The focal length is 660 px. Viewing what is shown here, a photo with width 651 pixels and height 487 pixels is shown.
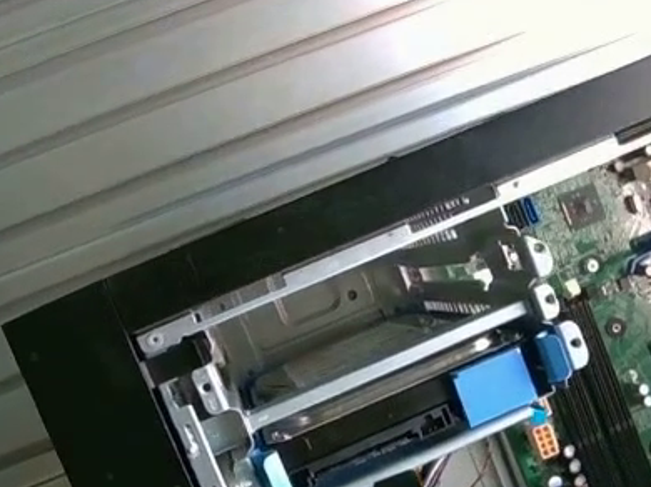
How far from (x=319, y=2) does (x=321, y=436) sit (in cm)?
26.5

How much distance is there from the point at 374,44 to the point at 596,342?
0.694ft

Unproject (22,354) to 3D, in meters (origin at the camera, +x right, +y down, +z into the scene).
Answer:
(-0.093, 0.034, 0.193)

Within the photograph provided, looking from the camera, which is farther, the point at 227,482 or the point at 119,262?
the point at 119,262

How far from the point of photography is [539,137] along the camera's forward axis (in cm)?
22.3

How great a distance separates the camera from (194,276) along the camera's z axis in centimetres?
20.2

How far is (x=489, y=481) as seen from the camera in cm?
38.8

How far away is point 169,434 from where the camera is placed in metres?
0.198

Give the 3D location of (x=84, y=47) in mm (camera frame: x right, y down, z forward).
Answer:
(-136, -110, 371)

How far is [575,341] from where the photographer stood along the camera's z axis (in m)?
0.239

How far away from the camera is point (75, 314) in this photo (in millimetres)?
196

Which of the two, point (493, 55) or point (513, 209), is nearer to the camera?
point (513, 209)

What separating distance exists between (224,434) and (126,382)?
4.4cm

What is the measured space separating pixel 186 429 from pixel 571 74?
0.323 metres

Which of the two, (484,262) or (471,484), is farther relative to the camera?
(471,484)

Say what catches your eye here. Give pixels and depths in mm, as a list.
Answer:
- disk [393, 431]: 229 mm

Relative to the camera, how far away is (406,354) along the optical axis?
0.759 ft

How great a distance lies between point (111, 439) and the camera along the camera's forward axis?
0.195 m
